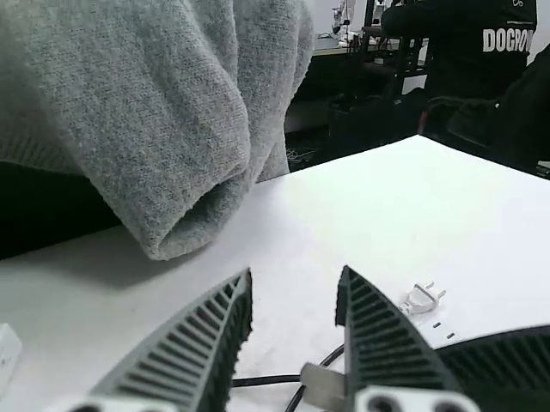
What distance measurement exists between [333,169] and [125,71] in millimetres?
246

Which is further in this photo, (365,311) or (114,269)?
(114,269)

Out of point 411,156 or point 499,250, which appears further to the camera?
point 411,156

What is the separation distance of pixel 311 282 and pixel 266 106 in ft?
0.532

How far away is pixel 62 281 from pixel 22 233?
0.345 ft

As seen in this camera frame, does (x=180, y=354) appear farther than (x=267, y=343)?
No

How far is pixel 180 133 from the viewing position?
29.6 centimetres

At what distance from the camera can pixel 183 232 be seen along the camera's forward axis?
32.2cm

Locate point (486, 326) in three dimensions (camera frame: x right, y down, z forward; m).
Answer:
(0.155, 0.088, 0.278)

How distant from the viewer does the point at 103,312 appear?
0.273m

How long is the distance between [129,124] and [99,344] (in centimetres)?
15.3

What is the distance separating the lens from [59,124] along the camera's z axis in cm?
27.1

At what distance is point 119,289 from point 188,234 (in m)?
0.067

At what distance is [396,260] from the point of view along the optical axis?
1.080 feet

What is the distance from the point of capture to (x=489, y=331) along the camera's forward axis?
10.78 inches

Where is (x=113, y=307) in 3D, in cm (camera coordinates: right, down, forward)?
(-11.0, 7.5, 27.6)

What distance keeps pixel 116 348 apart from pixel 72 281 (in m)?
0.077

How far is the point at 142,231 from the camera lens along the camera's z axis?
0.990ft

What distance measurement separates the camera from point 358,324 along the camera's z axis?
0.309 ft

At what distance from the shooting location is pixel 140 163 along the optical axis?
0.289m

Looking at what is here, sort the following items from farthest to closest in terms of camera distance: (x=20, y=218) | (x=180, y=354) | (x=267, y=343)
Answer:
(x=20, y=218) > (x=267, y=343) > (x=180, y=354)

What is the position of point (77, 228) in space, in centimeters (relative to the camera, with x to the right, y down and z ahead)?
(-18.4, 2.5, 37.7)

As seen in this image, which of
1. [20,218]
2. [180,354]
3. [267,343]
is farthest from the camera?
[20,218]
